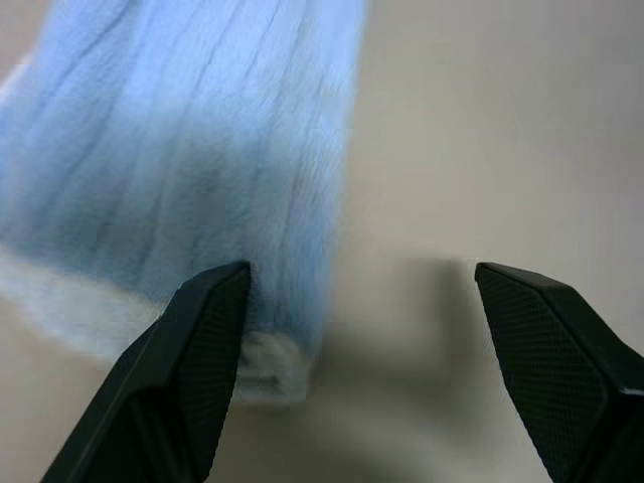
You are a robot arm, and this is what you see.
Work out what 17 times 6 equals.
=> 17 times 6 equals 102.
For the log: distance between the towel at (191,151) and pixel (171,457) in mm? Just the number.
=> 72
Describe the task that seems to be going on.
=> The gripper seems to be handling a towel, perhaps to pick it up or fold it, though the exact goal isn't clear.
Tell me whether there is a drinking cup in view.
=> No, there isn't.
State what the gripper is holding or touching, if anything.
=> The gripper's jaws are open and don't appear to be holding anything.
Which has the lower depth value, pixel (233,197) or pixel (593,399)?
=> pixel (593,399)
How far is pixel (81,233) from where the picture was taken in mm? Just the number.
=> 95
